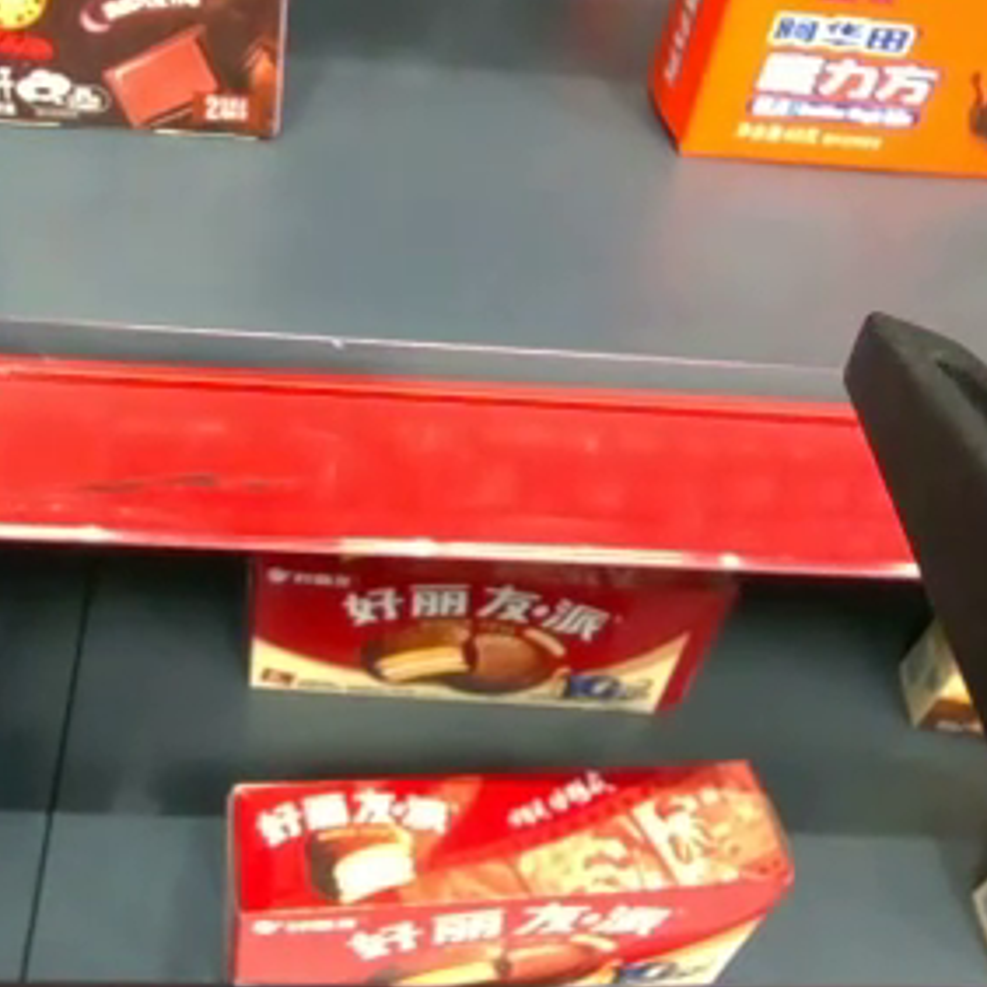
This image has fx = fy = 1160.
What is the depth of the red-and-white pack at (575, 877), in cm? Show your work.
Physical span ≈ 23.3 cm
Opposite edges: (237, 885), (790, 872)
Span in pixels = sqrt((790 - 237)^2 + (885 - 872)^2) = 553 px
Depth = focal length * physical span / span in pixels = 1160 * 23.3 / 553 = 48.9 cm
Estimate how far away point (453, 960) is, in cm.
48.5
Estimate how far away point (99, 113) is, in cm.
30.5
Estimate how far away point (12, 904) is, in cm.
57.0
